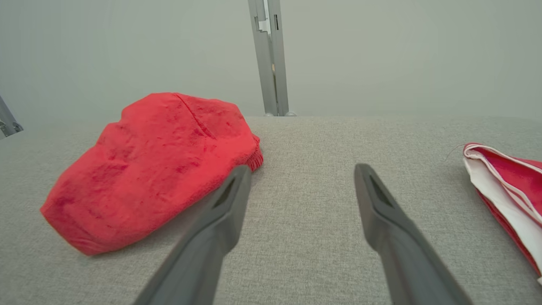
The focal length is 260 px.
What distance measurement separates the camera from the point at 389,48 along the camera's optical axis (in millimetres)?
635

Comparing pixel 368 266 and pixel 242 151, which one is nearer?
pixel 368 266

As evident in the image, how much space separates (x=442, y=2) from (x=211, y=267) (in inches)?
28.74

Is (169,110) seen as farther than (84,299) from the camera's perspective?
Yes

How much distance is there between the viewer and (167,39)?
0.75 meters

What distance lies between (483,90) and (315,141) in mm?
574

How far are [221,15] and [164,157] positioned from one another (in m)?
0.56

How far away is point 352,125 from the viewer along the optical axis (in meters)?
0.41

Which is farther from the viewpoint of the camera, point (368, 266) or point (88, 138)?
point (88, 138)

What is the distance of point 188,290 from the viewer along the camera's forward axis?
64 millimetres

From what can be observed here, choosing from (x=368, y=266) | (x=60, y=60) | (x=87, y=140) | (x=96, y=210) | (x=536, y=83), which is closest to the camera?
(x=368, y=266)

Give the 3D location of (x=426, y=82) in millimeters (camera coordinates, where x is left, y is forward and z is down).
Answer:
(-409, 656, -183)

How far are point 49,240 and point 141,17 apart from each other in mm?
657

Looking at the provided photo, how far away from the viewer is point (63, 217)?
221 mm

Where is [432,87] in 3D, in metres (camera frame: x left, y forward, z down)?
(-0.425, 0.659, -0.172)

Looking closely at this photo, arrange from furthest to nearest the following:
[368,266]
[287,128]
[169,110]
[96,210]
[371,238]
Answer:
[287,128], [169,110], [96,210], [368,266], [371,238]

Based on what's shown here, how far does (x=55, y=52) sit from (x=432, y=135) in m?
1.06

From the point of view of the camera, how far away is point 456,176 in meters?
0.27

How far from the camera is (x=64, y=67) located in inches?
34.19

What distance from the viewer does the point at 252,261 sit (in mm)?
217

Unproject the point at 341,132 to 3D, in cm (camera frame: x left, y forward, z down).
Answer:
(-10.6, 38.7, -3.0)

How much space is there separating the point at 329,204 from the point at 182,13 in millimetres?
671

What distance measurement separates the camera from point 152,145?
253 millimetres
